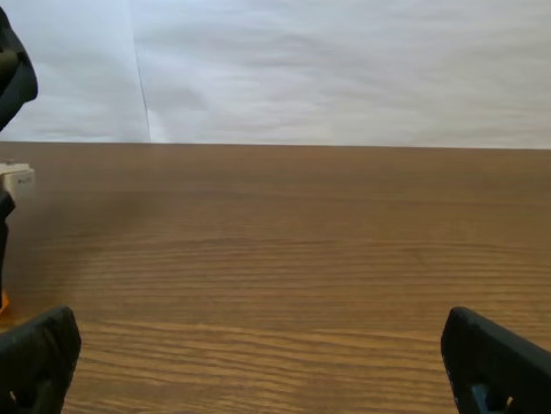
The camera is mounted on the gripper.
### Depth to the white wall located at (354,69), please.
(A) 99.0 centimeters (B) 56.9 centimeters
B

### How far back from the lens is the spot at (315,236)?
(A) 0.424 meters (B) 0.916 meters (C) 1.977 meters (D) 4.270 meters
A

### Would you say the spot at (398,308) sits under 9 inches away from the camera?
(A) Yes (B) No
B

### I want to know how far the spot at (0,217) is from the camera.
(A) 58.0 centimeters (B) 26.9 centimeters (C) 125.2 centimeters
B

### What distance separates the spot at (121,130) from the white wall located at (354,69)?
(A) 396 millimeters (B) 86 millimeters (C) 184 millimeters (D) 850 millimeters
A

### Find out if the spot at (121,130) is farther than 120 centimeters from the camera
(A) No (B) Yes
A

